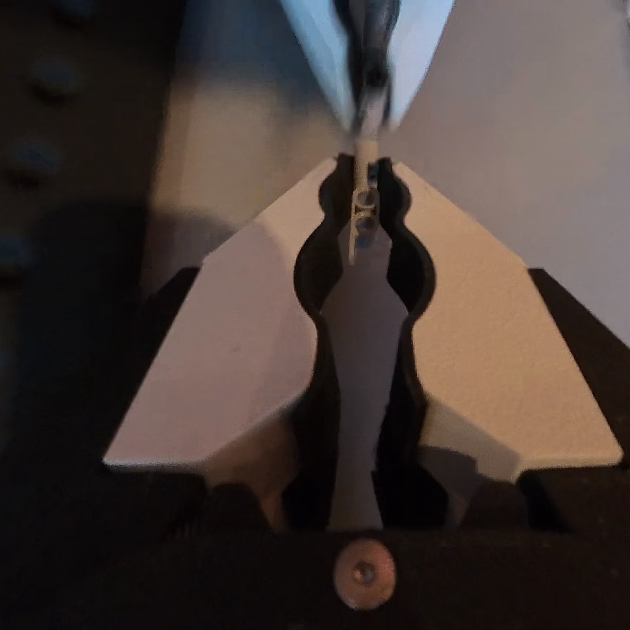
Out of the spot at pixel (410, 625) and the spot at pixel (592, 167), which is closer in? Use a full sentence.
Between the spot at pixel (410, 625) and the spot at pixel (592, 167), the lens is nearest to the spot at pixel (410, 625).
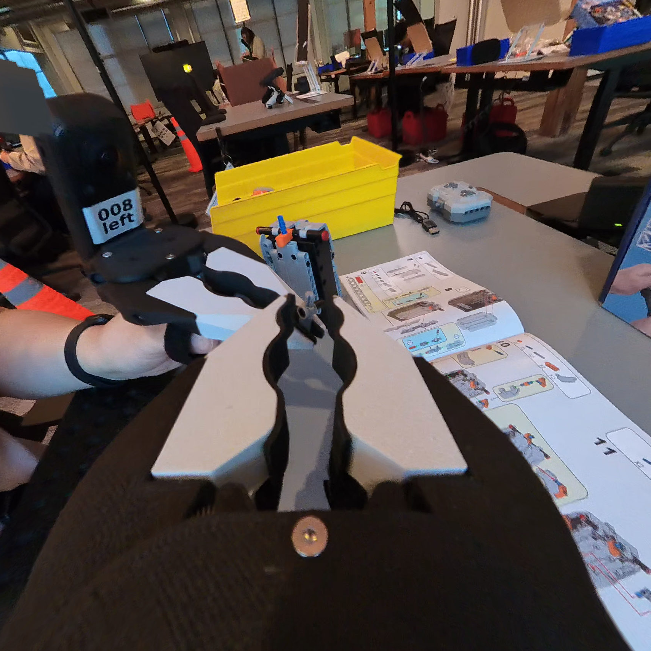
Out of the spot at pixel (284, 107) and the spot at pixel (78, 391), which is closer in? Use a full sentence.
Between the spot at pixel (284, 107) and the spot at pixel (78, 391), the lens is nearest to the spot at pixel (78, 391).
